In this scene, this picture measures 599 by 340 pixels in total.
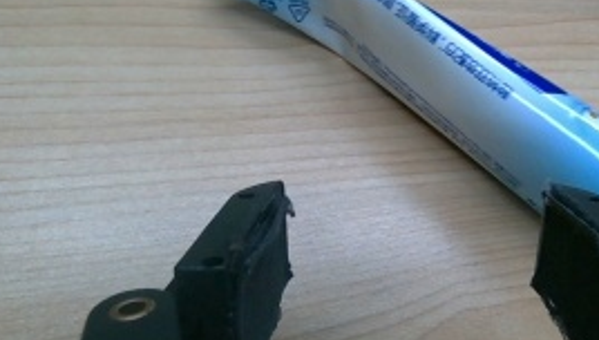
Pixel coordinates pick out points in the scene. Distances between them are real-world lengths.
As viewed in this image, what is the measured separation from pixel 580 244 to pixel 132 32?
5.88 inches

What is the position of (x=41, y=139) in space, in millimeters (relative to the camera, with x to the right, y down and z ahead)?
(-71, -8, 146)

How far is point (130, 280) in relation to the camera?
0.128m

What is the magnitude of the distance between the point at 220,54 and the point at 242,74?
0.011 metres

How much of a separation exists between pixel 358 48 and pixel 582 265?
0.340ft

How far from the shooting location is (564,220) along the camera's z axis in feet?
0.270

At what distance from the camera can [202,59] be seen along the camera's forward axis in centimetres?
16.7

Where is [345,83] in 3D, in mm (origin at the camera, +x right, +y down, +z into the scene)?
(16, -30, 168)

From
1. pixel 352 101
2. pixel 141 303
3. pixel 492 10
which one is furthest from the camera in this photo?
pixel 492 10

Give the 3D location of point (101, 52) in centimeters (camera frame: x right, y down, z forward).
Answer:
(-6.1, -3.7, 16.4)

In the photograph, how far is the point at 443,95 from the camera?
0.138 metres

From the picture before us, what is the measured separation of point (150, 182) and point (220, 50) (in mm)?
54

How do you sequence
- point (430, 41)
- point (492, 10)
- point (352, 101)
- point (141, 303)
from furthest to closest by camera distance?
point (492, 10), point (352, 101), point (430, 41), point (141, 303)

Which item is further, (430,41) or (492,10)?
(492,10)

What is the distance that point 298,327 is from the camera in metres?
0.125

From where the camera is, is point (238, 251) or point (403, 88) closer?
point (238, 251)

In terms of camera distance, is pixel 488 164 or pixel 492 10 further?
pixel 492 10

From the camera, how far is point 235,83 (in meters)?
0.163

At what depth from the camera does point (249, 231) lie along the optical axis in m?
0.080

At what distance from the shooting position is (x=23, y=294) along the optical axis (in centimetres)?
12.4

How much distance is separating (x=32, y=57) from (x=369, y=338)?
131mm

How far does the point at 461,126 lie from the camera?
140 millimetres

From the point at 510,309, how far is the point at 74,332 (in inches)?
4.47
